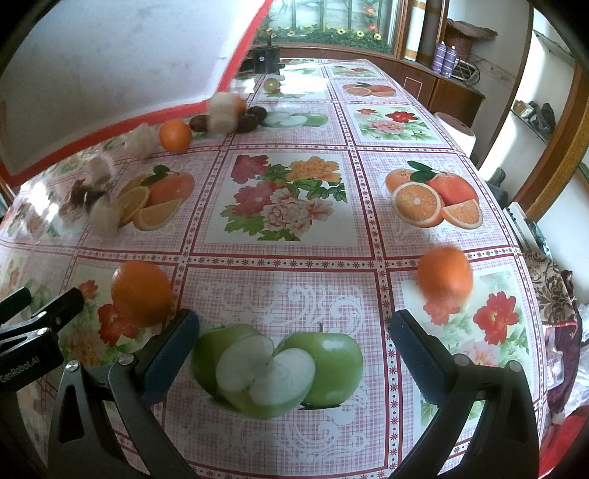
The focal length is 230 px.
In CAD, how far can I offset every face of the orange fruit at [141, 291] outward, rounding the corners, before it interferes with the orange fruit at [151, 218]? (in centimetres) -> 5 cm
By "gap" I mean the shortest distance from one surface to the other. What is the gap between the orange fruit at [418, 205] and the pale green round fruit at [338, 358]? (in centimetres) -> 9 cm
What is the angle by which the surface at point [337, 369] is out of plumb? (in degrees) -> 88 degrees
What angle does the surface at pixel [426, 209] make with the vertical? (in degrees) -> 85 degrees
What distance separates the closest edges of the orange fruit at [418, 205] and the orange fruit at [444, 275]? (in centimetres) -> 3 cm
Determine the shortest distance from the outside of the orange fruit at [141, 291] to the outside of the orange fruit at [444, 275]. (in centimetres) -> 13 cm
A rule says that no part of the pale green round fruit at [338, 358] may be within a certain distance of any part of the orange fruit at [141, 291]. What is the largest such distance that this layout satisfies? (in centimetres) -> 6 cm
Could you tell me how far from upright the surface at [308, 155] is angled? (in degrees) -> 90 degrees
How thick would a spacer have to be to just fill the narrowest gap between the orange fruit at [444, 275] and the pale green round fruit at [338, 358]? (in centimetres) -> 5 cm
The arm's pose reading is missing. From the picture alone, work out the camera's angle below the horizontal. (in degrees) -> 56 degrees
